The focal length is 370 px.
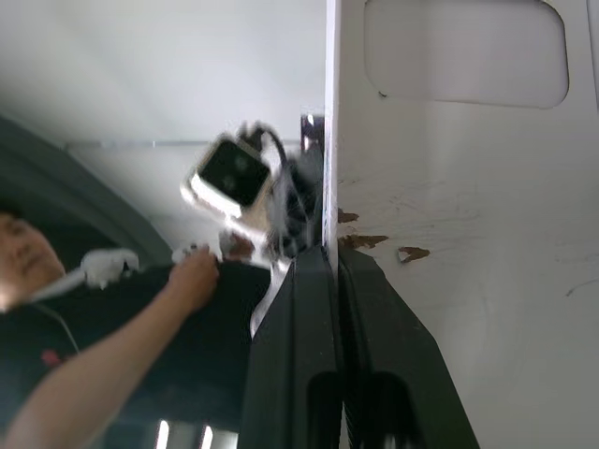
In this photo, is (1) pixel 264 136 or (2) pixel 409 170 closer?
(2) pixel 409 170

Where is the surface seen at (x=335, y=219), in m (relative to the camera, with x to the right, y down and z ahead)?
(0.010, -0.001, 0.091)

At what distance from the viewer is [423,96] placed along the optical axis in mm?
124

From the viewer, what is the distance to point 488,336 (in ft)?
0.362

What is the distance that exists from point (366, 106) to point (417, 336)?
0.079 m

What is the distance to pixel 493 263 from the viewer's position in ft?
0.375

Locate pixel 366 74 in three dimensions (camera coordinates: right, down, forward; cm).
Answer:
(2.4, -5.0, 12.1)

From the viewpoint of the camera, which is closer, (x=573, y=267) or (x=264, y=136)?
(x=573, y=267)

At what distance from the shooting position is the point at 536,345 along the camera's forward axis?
0.366 ft

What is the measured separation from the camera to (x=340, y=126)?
11.3 centimetres

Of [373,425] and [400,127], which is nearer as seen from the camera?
[373,425]

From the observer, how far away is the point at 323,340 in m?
0.066

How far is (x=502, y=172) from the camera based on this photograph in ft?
0.394

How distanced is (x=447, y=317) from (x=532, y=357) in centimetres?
2.9

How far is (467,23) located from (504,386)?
0.123 metres

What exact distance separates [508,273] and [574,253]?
0.083 feet

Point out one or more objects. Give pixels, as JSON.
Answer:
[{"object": "person", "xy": [104, 309]}]

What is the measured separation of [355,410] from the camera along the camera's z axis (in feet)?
0.212
